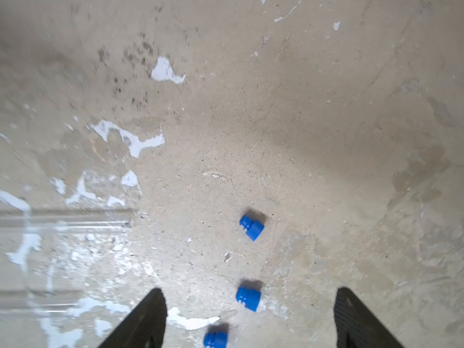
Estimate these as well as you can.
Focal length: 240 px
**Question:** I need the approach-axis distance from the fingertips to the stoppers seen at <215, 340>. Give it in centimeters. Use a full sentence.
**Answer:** Ignoring sideways offset, the stoppers seen at <215, 340> is ahead of the fingertips along the gripper's axis by 6.3 centimeters.

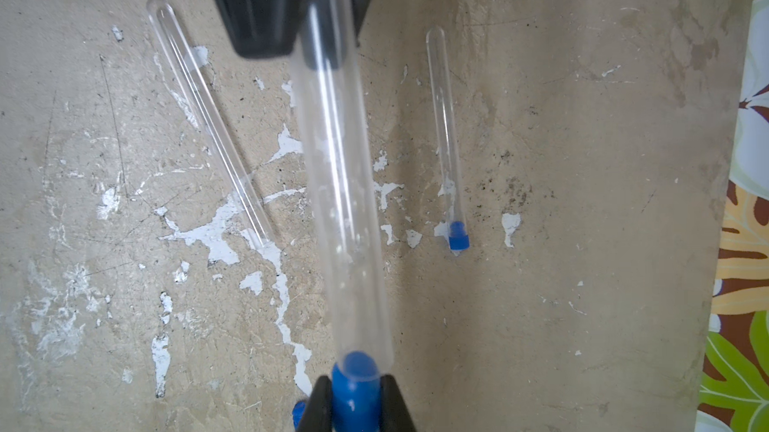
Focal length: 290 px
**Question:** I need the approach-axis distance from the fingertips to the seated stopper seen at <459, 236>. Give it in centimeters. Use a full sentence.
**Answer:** Ignoring sideways offset, the seated stopper seen at <459, 236> is ahead of the fingertips along the gripper's axis by 14.7 centimeters.

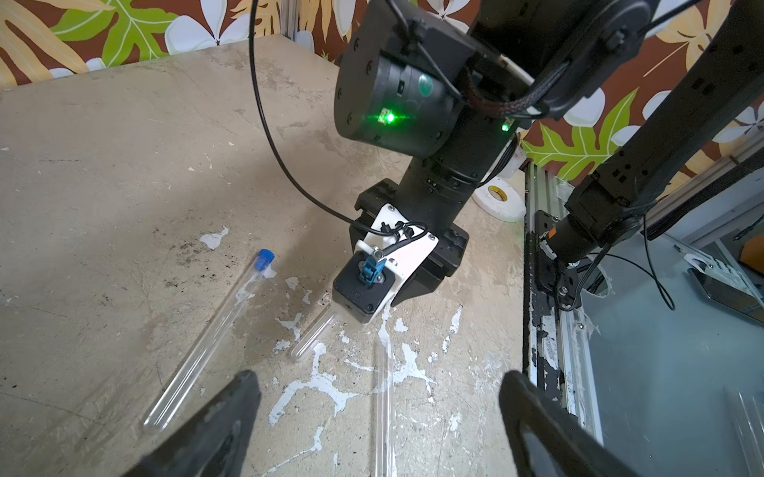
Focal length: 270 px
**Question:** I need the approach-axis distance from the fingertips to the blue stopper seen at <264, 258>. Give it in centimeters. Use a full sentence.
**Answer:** Ignoring sideways offset, the blue stopper seen at <264, 258> is ahead of the fingertips along the gripper's axis by 18.0 centimeters.

